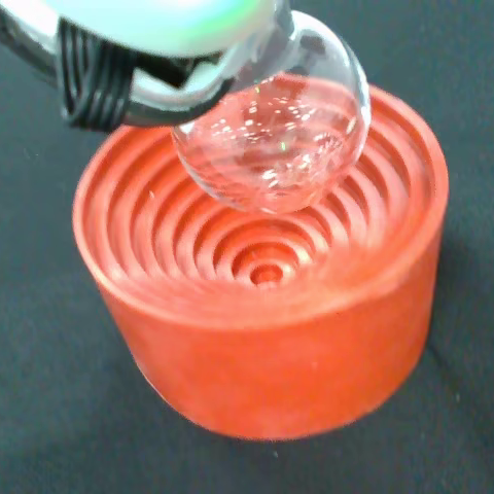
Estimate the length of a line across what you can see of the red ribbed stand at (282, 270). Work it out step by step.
Physical size ~ 8.0 cm
Edge pixels: (104, 300), (439, 245)
Size in the image = sqrt((439 - 104)**2 + (300 - 245)**2) = 339 px
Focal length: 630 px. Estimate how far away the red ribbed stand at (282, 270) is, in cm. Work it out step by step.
Distance = focal length * physical size / size in the image = 630 * 8.0 / 339 = 14.9 cm
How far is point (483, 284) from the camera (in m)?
0.189
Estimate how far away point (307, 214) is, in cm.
18.5
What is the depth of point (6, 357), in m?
0.200
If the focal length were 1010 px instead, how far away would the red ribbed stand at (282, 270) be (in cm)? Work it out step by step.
Distance = focal length * physical size / size in the image = 1010 * 8.0 / 339 = 23.8 cm
